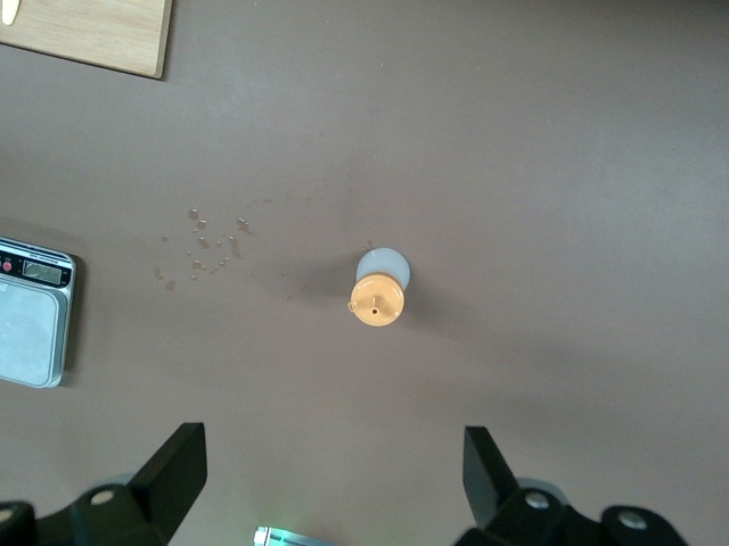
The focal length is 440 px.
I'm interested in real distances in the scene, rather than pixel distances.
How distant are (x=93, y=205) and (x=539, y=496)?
0.675m

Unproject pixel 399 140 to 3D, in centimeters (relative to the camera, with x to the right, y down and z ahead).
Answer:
(4.1, -17.2, 56.4)

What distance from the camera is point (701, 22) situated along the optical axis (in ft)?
1.694

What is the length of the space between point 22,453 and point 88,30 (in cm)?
63.4

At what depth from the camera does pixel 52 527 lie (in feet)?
0.335

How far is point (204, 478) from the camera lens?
0.505ft

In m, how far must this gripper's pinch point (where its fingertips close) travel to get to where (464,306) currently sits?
0.454

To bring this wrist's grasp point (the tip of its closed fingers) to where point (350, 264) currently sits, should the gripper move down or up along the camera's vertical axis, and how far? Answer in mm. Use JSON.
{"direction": "up", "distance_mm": 74}

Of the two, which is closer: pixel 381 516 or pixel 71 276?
pixel 71 276

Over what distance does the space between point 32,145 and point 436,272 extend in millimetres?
581

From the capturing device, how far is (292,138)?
57.4cm

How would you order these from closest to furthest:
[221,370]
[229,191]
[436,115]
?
1. [436,115]
2. [229,191]
3. [221,370]

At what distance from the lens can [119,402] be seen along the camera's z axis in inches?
25.93

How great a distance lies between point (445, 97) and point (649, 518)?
0.535 m

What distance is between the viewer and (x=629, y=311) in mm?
579

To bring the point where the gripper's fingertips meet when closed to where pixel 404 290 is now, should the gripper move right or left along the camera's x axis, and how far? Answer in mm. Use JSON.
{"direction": "right", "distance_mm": 61}

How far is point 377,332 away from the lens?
0.610 meters

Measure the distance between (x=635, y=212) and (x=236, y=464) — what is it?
2.168 ft

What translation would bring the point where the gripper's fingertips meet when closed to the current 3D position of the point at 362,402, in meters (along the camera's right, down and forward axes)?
(0.004, 0.122, 0.465)

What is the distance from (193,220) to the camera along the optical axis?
1.977ft

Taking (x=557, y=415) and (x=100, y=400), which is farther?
(x=100, y=400)

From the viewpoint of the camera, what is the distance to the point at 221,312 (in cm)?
62.2

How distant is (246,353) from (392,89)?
409 millimetres

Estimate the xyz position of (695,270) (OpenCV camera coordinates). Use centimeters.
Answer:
(42.4, -0.6, 56.4)

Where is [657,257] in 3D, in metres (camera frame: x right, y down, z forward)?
(0.376, -0.022, 0.565)

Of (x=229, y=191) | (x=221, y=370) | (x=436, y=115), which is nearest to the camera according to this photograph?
(x=436, y=115)

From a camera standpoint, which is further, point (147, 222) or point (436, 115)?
point (147, 222)
